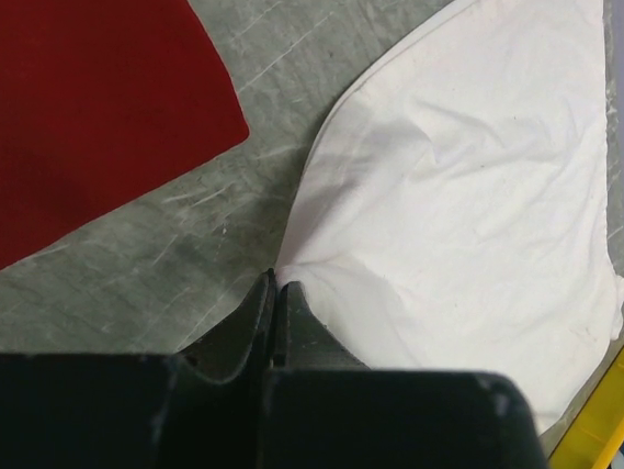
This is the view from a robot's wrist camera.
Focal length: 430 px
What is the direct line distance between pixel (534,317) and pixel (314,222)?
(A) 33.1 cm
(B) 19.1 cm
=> A
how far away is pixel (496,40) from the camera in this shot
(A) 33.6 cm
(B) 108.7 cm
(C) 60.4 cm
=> A
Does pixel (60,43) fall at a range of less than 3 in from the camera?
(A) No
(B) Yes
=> A
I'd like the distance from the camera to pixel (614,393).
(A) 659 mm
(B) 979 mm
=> A
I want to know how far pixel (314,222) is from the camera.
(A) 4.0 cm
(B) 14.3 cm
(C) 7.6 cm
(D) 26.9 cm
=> D
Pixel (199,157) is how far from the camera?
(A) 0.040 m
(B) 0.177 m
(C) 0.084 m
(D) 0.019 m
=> B
